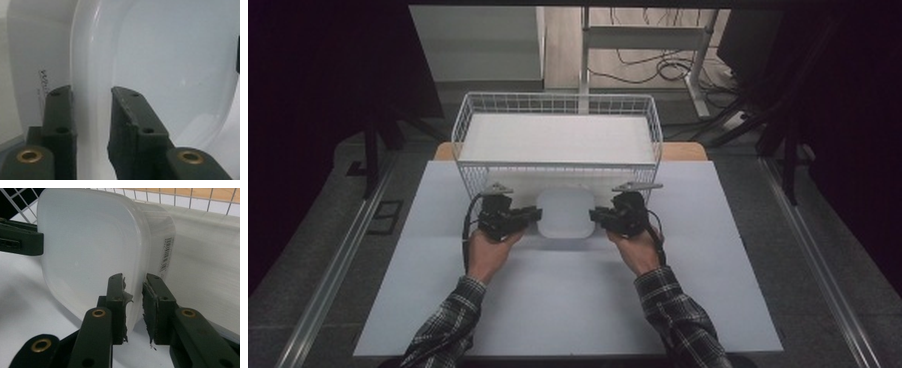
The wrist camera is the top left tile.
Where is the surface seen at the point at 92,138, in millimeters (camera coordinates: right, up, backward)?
(-10, -18, -110)

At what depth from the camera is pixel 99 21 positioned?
10.5cm

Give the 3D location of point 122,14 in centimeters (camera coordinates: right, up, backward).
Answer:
(0.0, 2.7, -11.3)

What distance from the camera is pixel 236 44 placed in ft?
0.592

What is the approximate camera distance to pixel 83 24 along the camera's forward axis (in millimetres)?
105

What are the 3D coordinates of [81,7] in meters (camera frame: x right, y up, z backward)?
(-0.014, 0.028, -0.105)

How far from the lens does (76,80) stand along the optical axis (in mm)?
107

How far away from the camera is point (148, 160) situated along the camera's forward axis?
0.080 m

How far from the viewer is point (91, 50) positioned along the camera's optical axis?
0.105m

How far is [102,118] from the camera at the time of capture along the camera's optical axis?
4.36 inches

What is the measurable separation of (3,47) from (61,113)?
141mm

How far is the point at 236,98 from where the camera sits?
325 millimetres

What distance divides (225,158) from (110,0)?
0.197 meters

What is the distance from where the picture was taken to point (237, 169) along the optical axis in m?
0.258
